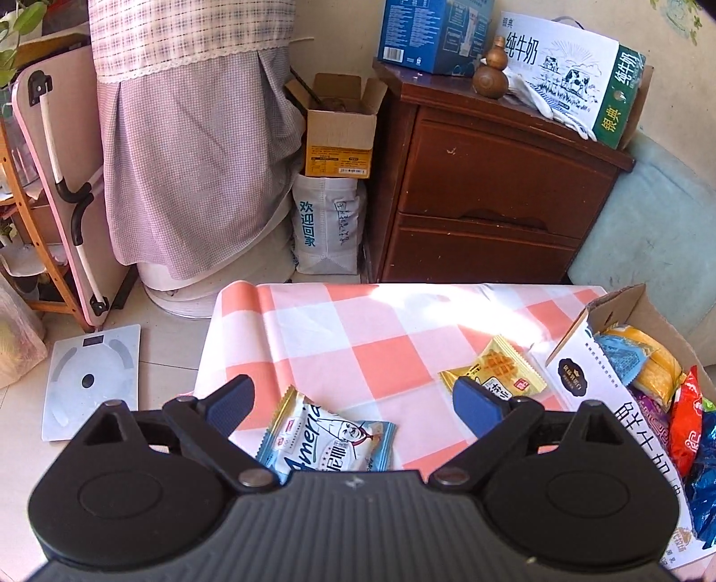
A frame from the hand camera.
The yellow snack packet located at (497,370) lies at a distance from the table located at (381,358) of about 10.3 centimeters.
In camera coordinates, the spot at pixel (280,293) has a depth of 32.2 centimeters.
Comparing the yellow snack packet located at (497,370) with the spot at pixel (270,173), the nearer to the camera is the yellow snack packet located at (497,370).
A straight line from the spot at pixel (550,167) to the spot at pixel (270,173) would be 48.1 centimeters long.
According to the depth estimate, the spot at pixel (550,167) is 46.8 centimeters from the camera.
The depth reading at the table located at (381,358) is 28.2 centimeters.
